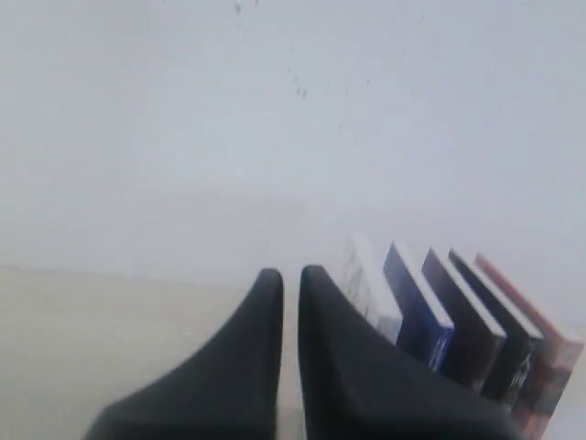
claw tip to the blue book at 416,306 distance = 253 mm
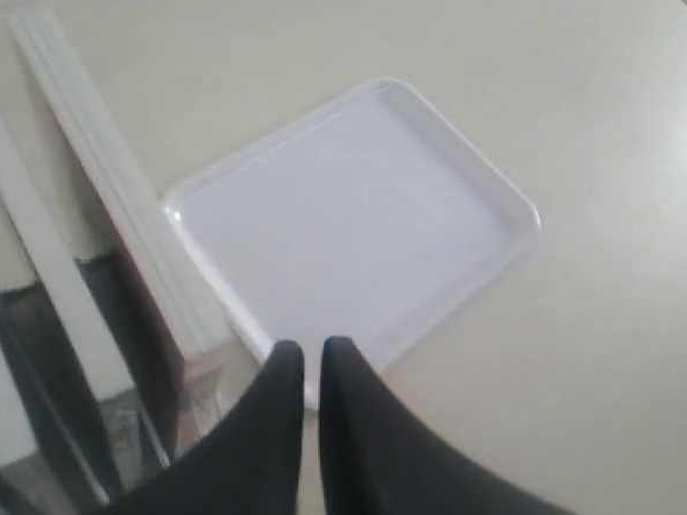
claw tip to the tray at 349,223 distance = 328 mm
